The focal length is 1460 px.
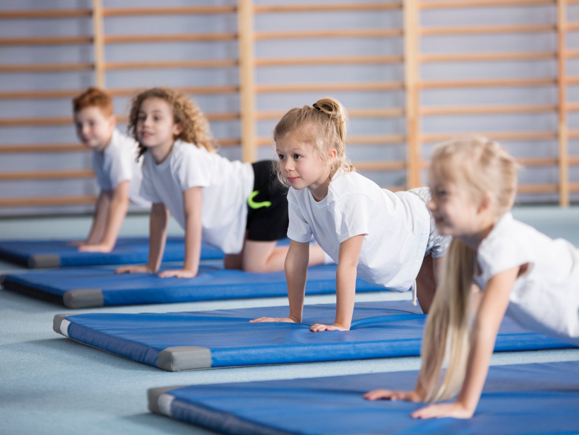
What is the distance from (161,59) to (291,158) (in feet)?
34.3

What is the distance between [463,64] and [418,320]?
10357 millimetres

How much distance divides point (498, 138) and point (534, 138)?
44 cm

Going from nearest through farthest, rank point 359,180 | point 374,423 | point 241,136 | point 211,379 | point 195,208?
point 374,423
point 211,379
point 359,180
point 195,208
point 241,136

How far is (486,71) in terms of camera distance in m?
14.6

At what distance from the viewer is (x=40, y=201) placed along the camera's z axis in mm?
14099

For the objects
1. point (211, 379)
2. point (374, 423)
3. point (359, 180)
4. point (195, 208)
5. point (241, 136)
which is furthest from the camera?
point (241, 136)

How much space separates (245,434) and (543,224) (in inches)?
339

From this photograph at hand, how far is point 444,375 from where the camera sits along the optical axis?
323 centimetres

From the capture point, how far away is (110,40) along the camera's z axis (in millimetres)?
14093

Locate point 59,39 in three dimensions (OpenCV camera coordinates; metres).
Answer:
(-2.19, -1.69, 13.96)

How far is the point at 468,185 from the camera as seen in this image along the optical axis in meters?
2.67

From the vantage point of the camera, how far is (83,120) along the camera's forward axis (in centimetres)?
806

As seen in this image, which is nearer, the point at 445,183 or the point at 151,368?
the point at 445,183

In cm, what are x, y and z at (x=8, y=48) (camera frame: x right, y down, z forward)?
(-270, -162, 1408)

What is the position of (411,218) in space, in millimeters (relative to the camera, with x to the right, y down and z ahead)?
(375, 2, 4496)

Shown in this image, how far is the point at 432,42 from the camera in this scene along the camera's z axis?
1465 centimetres

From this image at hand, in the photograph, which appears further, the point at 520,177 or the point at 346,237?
the point at 520,177

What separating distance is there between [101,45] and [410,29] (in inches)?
117

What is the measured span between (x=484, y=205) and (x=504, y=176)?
0.07 meters

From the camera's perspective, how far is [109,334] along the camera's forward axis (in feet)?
13.5

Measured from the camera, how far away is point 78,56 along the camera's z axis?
1426 centimetres
